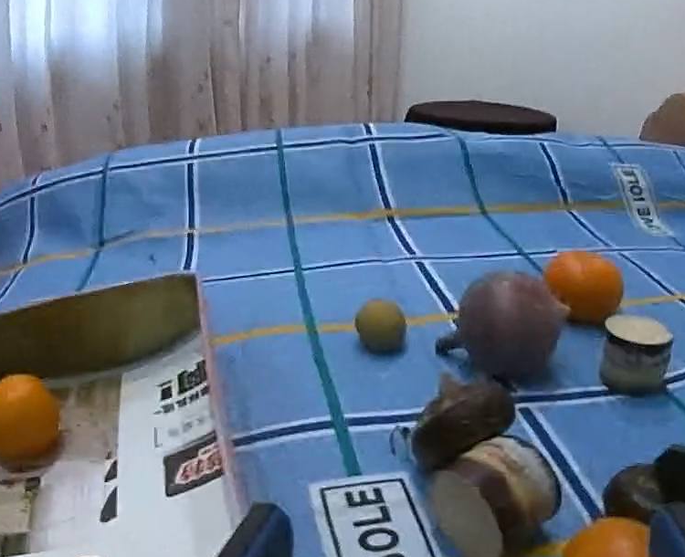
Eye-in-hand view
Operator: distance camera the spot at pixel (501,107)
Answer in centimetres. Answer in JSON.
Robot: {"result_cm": 227.7}
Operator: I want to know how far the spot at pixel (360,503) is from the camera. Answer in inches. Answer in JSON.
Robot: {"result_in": 7.2}
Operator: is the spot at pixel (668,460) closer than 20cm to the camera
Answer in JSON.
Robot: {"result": true}
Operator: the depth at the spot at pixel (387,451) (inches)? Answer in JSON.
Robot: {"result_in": 8.2}
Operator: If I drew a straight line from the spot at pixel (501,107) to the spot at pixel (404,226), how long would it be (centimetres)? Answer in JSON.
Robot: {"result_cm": 207.8}
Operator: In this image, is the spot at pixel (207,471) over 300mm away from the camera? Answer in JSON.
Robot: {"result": false}
